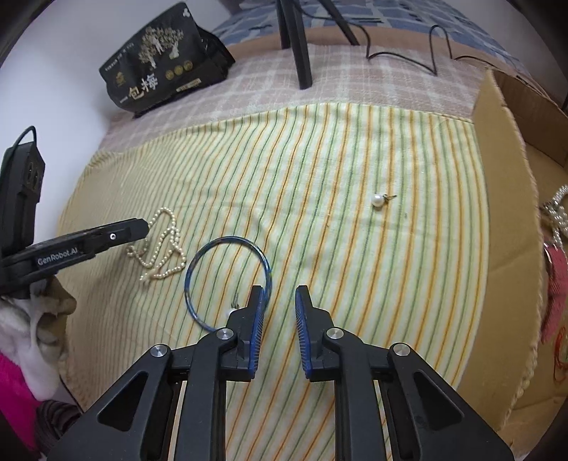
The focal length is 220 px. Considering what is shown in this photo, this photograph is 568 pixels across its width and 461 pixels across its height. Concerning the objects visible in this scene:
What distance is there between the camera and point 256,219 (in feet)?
0.510

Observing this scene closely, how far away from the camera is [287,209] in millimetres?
150

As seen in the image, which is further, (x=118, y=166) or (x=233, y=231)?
(x=118, y=166)

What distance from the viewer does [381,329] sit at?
0.107 meters

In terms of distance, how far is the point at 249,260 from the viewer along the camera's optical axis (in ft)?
0.482

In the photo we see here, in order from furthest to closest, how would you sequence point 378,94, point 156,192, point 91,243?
point 156,192, point 378,94, point 91,243

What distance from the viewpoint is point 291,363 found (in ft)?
0.382

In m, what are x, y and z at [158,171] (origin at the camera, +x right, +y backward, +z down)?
(-0.140, -0.217, -0.074)

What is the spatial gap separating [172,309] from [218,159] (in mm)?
138

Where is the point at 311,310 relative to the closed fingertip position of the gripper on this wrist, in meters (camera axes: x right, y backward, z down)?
(0.013, 0.035, -0.002)

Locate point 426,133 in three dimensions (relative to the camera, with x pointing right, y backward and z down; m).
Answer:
(0.119, -0.133, -0.083)

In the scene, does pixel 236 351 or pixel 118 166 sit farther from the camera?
pixel 118 166

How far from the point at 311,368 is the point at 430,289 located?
0.088m

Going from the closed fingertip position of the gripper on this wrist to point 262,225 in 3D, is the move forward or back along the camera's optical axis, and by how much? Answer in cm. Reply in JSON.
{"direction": "forward", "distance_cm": 2.3}

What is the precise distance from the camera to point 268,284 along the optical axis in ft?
0.449

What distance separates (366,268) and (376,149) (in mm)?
89

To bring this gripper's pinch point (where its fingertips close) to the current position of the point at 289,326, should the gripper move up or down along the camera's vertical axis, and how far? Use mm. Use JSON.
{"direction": "down", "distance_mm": 19}

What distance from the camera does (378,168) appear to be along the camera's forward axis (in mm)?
138

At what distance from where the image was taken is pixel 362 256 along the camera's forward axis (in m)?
0.124

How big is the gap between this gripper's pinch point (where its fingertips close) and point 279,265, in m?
0.020

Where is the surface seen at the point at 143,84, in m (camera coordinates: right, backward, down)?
(-0.229, -0.248, -0.256)

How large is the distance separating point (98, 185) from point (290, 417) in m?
0.414

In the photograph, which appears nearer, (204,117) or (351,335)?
(351,335)

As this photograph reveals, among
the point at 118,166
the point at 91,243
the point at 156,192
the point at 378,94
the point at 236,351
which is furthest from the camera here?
the point at 118,166

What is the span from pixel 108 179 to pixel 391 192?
37.9 centimetres

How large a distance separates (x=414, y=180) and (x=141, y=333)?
0.258m

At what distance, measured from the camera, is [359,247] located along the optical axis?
0.416 feet
